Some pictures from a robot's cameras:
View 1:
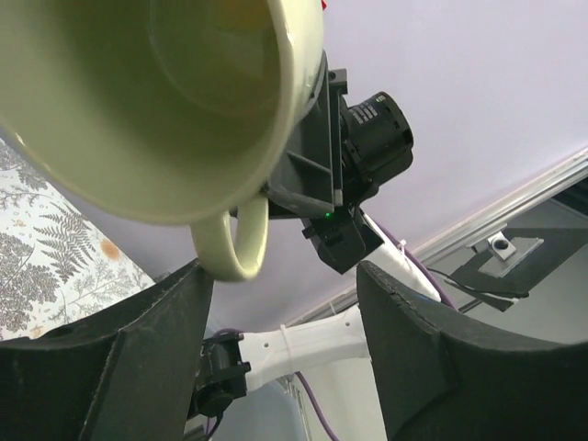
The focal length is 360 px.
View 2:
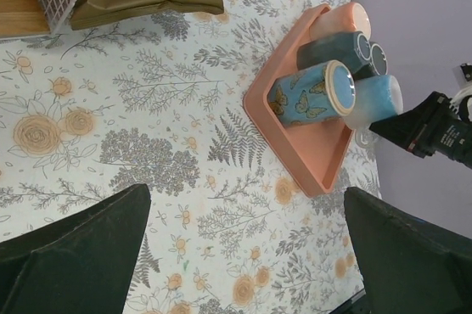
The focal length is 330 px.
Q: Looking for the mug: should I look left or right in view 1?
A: Left
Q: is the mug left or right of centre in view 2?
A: Right
